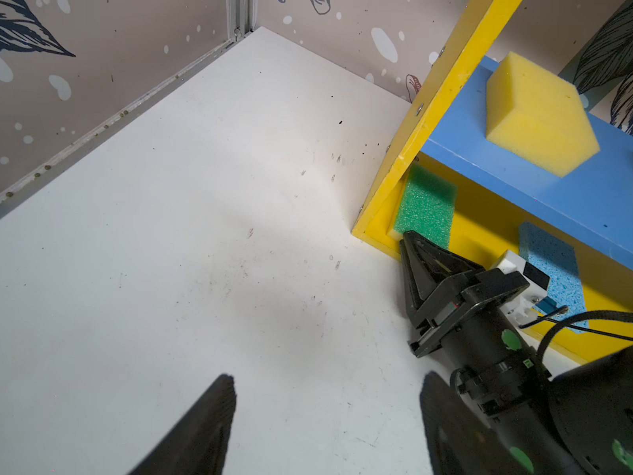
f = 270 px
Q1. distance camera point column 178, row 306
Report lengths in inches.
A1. Around 9.3 inches.

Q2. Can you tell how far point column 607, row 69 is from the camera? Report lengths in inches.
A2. The depth is 15.4 inches.

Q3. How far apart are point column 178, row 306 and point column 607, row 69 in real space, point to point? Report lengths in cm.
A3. approx 66.3 centimetres

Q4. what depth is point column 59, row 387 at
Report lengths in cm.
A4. 19.6 centimetres from the camera.

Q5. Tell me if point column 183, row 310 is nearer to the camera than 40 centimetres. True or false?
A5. True

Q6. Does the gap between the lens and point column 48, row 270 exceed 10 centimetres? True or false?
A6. True

